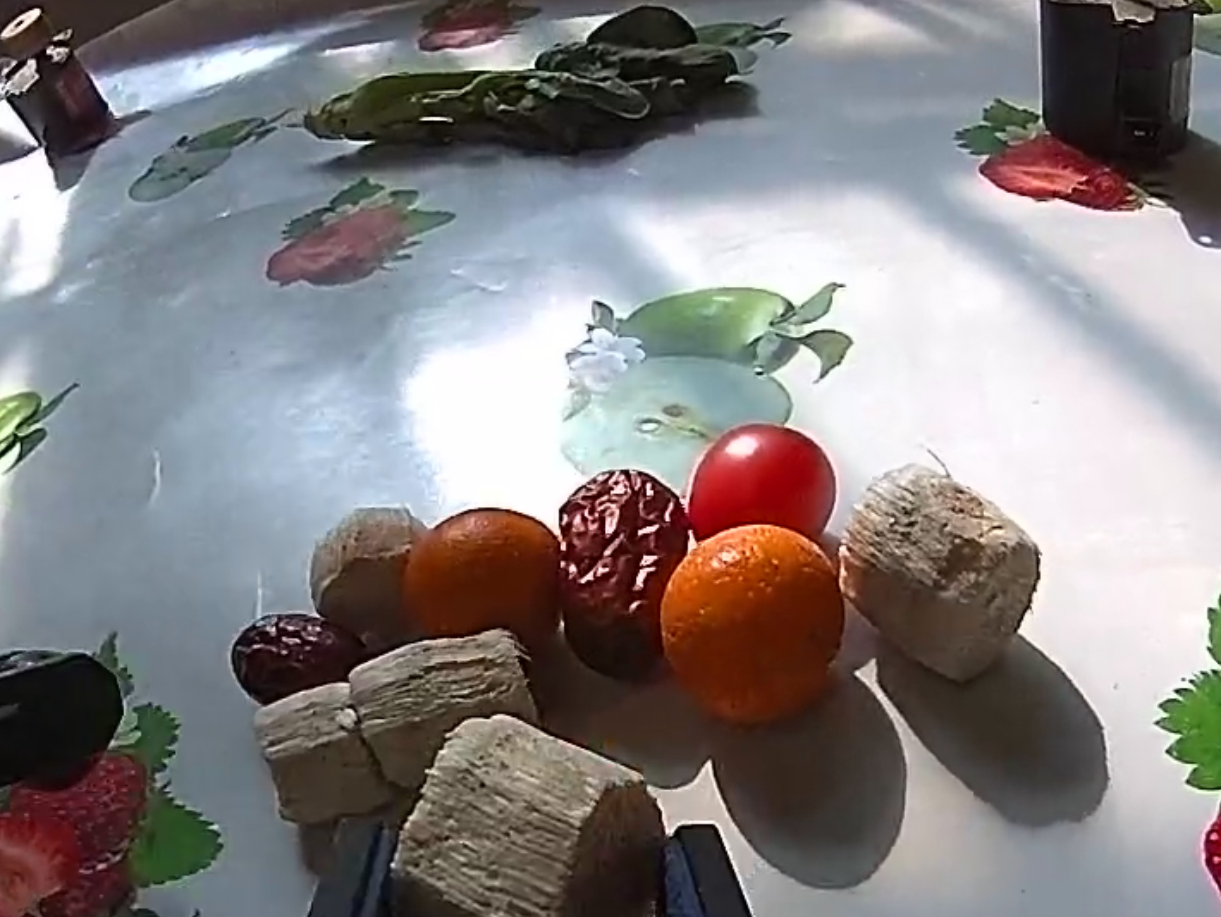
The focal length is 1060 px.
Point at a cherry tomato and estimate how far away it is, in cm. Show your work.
Location: (757, 470)
Edges: (692, 481), (834, 481)
Apparent size = 834 - 692 = 142 px
True size ≈ 3.0 cm
Distance = focal length × true size / apparent size = 1060 × 3.0 / 142 = 22.4 cm
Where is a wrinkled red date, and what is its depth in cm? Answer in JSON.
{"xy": [623, 525], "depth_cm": 21.1}
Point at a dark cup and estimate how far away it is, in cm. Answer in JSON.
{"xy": [1111, 50], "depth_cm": 28.5}
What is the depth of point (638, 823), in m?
0.119
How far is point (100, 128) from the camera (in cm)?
63.8
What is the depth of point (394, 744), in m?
0.190
